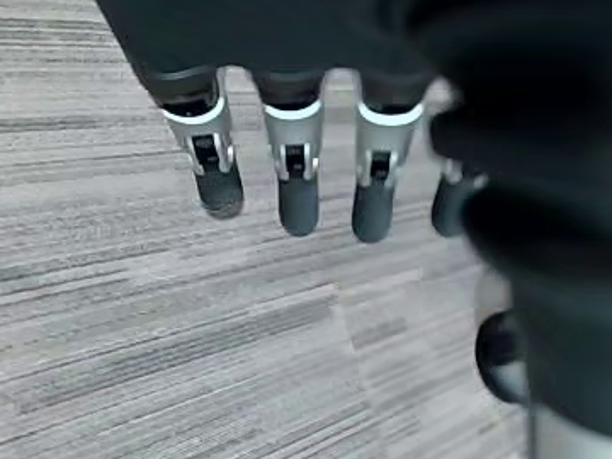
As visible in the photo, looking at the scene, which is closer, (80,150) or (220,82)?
(220,82)

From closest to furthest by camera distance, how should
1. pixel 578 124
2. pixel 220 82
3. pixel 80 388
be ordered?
pixel 578 124, pixel 220 82, pixel 80 388

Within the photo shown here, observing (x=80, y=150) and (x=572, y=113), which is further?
(x=80, y=150)

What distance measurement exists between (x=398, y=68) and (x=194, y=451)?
586 millimetres

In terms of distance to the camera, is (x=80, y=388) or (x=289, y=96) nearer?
(x=289, y=96)

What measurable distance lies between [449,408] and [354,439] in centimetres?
16.7

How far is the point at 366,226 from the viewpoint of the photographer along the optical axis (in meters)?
0.192

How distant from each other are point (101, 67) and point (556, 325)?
676mm

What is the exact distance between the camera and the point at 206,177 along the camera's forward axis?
0.559 ft

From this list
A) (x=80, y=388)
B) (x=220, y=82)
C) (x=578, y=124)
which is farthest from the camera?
(x=80, y=388)

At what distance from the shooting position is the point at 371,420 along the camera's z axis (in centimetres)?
68.7

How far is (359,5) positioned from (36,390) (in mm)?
577

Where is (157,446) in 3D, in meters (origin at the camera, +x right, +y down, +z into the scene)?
(-0.160, 0.235, 0.574)

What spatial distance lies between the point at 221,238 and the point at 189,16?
0.588 meters

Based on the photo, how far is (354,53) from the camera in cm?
8.6

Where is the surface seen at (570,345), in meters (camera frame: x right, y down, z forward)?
(0.034, 0.015, 0.063)

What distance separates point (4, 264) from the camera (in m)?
0.567

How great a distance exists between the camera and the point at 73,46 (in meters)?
0.655

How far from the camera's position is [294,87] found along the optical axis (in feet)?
0.449

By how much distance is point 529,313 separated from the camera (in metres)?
0.067

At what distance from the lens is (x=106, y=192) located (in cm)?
62.5

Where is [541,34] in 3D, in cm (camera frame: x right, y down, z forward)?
(2.3, -1.9, 5.4)

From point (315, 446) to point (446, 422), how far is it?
0.216 metres
